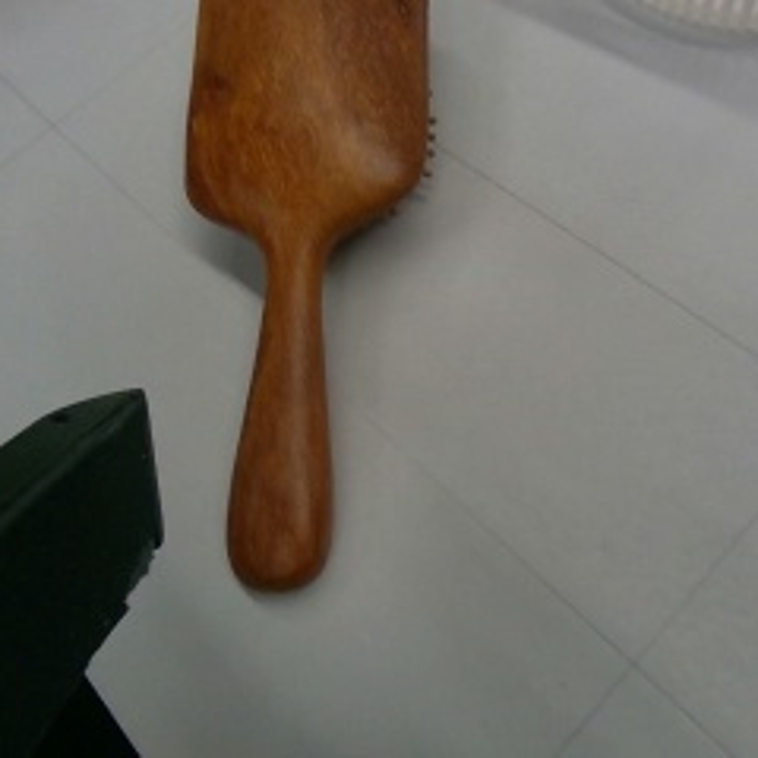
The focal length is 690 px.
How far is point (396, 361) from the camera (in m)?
0.22
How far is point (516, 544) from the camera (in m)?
0.19
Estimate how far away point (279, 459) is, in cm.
19.1
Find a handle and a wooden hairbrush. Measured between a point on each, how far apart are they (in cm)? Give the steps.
Handle: pixel (282, 472), depth: about 19.0 cm
Wooden hairbrush: pixel (307, 77), depth: about 21.7 cm
Gap in the image plane: about 12.2 cm
Depth gap = 21.7 - 19.0 = 2.7 cm
Total distance = sqrt(gap in the image plane^2 + depth gap^2) = sqrt(12.2^2 + 2.7^2) = 12.5 cm
